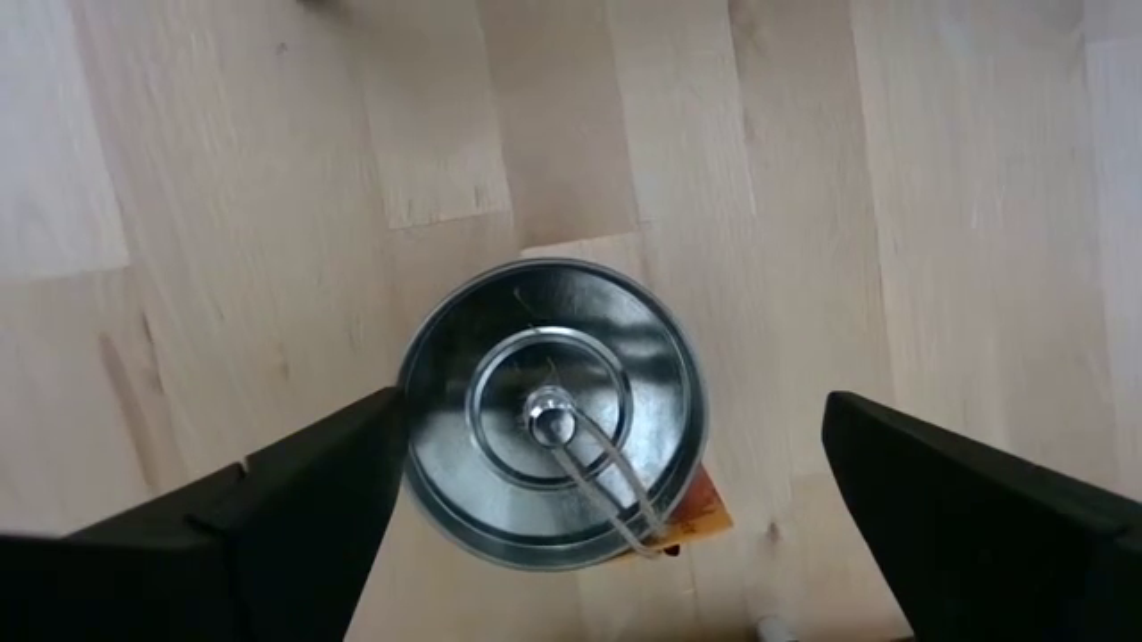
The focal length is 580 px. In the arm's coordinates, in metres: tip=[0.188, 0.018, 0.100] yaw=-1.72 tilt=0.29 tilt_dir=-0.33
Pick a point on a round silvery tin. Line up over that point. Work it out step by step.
Round silvery tin: pixel (550, 414)
Spot straight below the gripper: (607, 391)
Error right in the picture ≈ -0.014 m
Error up in the picture ≈ -0.005 m
Picture right, in the arm's axes = (cos(yaw), sin(yaw)) = (cos(-1.72), sin(-1.72)) = (-0.149, -0.989)
Picture up, in the arm's axes = (-sin(yaw), cos(yaw)) = (0.989, -0.149)
Move = error right * picture right + error up * picture up = -0.014 * (-0.149, -0.989) + (-0.005) * (0.989, -0.149) = (-0.003, 0.015) m
New position = tip + move = (0.188, 0.018) + (-0.003, 0.015) = (0.185, 0.033) m
Distance to move = sqrt((-0.003)^2 + 0.015^2) = 0.015 m
Already lined up (within 0.02 m)? 0.015 < 0.02, so yes
